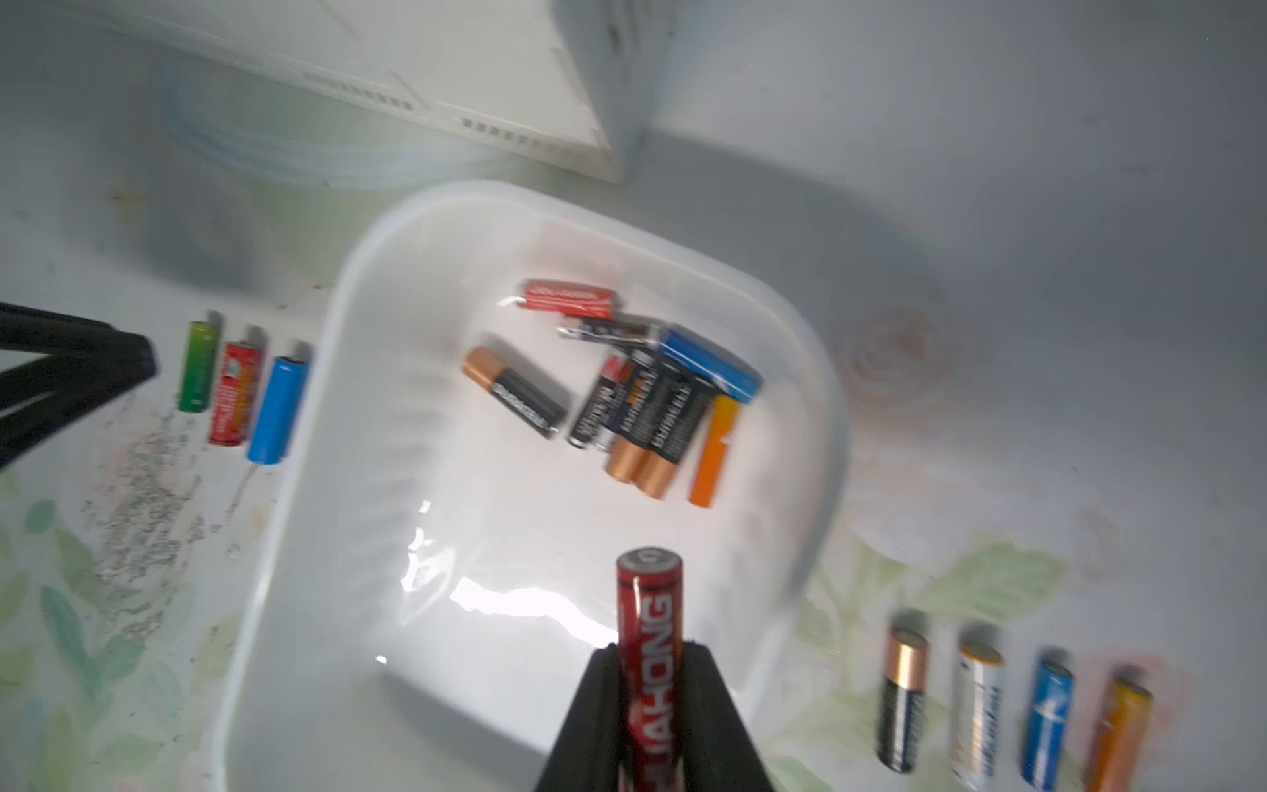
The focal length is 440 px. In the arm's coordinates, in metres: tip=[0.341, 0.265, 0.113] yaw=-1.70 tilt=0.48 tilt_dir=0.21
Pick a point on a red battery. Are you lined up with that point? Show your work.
Red battery: at (648, 604)
Spot straight below the gripper: (638, 659)
Offset right in the image ~ 0.004 m
Offset up in the image ~ 0.017 m
Image right, in the arm's axes = (cos(yaw), sin(yaw)) = (cos(-1.70), sin(-1.70)) = (-0.129, -0.992)
Image up, in the arm's axes = (-sin(yaw), cos(yaw)) = (0.992, -0.129)
Move = offset right * image right + offset up * image up = 0.004 * (-0.129, -0.992) + 0.017 * (0.992, -0.129) = (0.016, -0.006) m
Target = tip + move = (0.341, 0.265) + (0.016, -0.006) = (0.357, 0.259) m
Length of the move = sqrt(0.016**2 + (-0.006)**2) = 0.017 m
Lined up (within 0.02 m)? 0.017 < 0.02, so yes
